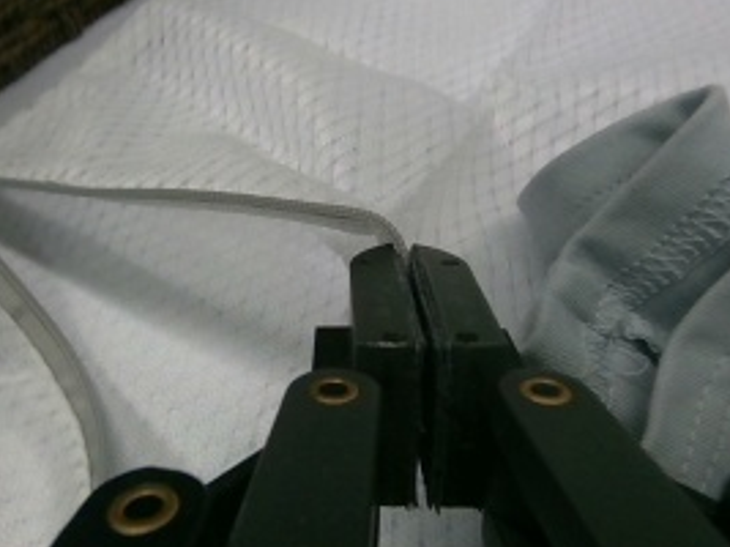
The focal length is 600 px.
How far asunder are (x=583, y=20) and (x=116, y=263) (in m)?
0.18

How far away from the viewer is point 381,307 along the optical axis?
0.09 metres

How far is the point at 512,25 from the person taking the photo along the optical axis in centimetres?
20.9

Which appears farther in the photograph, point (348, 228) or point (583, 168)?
point (348, 228)

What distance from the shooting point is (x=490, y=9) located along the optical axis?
8.48 inches

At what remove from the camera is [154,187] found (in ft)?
0.57

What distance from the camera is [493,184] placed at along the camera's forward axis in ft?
0.56

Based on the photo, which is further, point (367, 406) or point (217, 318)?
point (217, 318)

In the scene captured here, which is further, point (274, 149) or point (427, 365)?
point (274, 149)

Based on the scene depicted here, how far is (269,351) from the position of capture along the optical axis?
138 millimetres

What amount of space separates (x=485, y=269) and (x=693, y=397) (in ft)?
0.20

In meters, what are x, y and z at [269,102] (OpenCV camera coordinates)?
(-0.031, -0.055, 0.190)

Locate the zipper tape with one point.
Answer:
(170, 201)

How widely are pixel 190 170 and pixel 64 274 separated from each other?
0.05 m

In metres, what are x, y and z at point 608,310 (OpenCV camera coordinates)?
(0.047, 0.007, 0.117)

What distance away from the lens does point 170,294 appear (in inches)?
6.16

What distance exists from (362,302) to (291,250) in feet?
0.23

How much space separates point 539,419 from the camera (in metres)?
0.07
